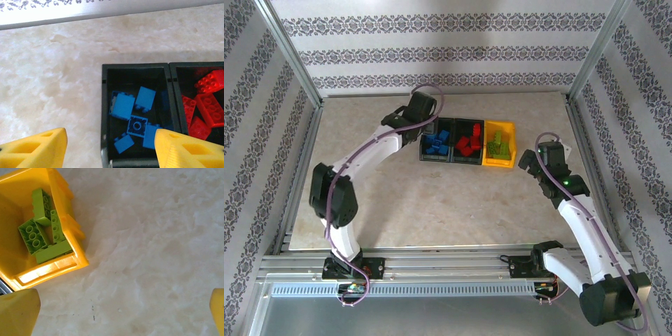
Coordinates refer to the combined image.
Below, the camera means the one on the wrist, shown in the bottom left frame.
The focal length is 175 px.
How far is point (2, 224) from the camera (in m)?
0.27
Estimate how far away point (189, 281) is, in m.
0.25
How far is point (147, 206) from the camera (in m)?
0.30
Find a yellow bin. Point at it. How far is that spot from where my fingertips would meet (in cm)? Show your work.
Where the fingertips would meet: at (125, 297), depth ≈ 9.3 cm
Yellow bin: at (0, 212), depth ≈ 28.0 cm
Forward = object depth − fingertip depth = 28.0 − 9.3 = 18.7 cm
Right of the fingertips ≈ -20.2 cm
Down from the fingertips ≈ -6.7 cm
Total distance = √(forward² + right² + down²) = √(18.7² + (-20.2)² + (-6.7)²) = 28.3 cm
